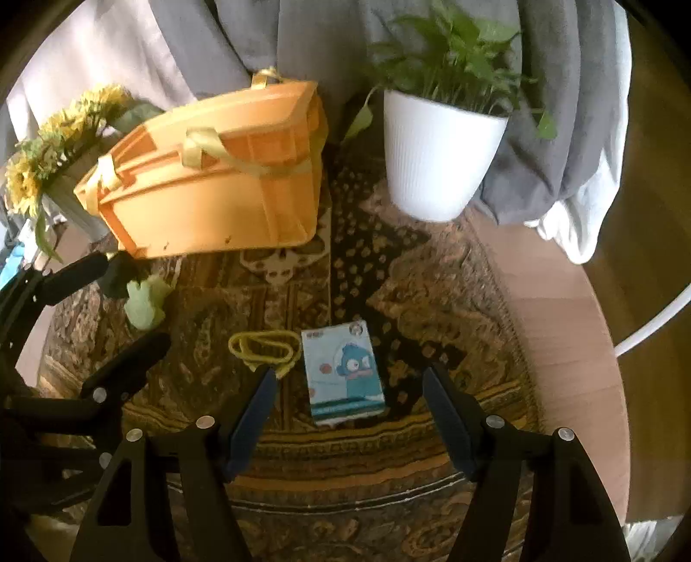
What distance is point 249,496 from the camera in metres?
0.157

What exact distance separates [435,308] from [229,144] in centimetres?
23.4

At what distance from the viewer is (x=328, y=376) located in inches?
7.24

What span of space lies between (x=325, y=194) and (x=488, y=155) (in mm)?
213

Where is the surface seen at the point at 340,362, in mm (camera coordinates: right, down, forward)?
(-6, 48, 190)

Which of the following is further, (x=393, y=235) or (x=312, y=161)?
(x=393, y=235)

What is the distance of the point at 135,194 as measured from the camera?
0.665 ft

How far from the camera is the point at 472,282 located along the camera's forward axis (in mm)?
267

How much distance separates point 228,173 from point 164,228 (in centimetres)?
12.8

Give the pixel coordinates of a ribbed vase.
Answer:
[80, 196]

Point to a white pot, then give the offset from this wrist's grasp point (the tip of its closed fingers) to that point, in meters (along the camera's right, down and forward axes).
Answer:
(441, 160), offset (0.092, -0.175, 0.105)

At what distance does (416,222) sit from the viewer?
315 mm

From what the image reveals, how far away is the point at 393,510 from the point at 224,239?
31.6 cm

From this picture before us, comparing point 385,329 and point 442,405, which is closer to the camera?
point 442,405

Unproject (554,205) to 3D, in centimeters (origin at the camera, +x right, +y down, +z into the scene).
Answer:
(29.0, -12.9, 27.8)

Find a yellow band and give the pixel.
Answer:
(264, 348)

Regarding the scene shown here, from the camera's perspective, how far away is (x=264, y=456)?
6.94 inches

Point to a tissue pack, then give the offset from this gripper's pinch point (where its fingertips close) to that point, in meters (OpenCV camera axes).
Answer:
[343, 372], offset (-0.005, 0.017, 0.057)

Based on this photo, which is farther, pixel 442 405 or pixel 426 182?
pixel 426 182

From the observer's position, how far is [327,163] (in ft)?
1.217

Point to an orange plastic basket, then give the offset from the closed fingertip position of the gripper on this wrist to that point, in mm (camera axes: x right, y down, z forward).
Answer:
[207,186], offset (-137, -143, 86)

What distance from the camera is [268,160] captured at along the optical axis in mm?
188
